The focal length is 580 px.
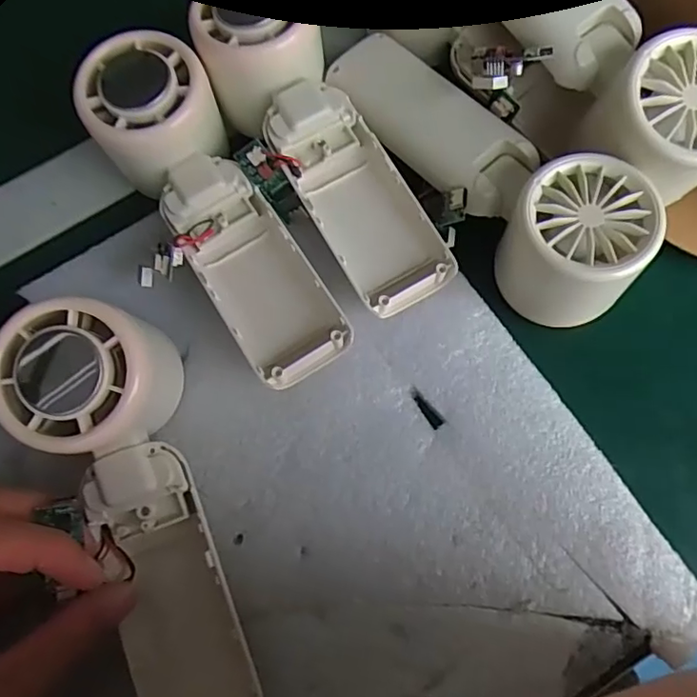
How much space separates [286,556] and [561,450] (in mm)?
121

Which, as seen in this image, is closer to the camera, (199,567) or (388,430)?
(199,567)

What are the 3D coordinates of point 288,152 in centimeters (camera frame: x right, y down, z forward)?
(-2.6, -8.7, 25.7)

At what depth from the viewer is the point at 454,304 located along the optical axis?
0.26 metres

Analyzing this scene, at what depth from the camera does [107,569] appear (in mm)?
216

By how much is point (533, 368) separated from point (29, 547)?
0.665ft

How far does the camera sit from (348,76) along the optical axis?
10.67 inches

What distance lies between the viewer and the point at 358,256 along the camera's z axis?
26.3 centimetres

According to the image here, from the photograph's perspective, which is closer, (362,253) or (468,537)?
(468,537)

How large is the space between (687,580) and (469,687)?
0.10 metres

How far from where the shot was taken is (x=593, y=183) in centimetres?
22.6

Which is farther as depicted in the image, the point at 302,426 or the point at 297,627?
the point at 302,426

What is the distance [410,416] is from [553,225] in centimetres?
9.6

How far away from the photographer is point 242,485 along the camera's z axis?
24.4cm

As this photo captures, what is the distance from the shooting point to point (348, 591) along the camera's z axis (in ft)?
0.75

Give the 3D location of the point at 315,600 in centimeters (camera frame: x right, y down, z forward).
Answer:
(-1.3, 9.9, 22.9)

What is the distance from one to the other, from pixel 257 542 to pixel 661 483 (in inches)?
6.68

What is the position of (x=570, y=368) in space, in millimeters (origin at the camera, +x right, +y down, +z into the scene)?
(97, 9, 253)

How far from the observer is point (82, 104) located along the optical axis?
246mm

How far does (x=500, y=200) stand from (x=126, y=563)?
0.21 meters
